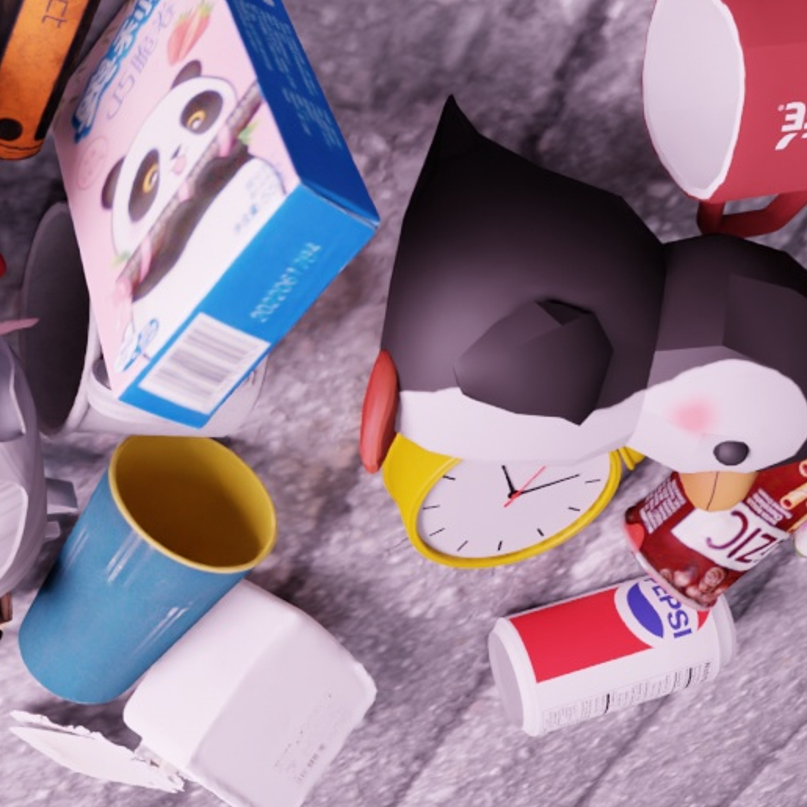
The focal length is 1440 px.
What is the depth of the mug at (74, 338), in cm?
51.8
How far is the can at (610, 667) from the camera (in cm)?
84.0
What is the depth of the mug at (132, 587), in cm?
64.0
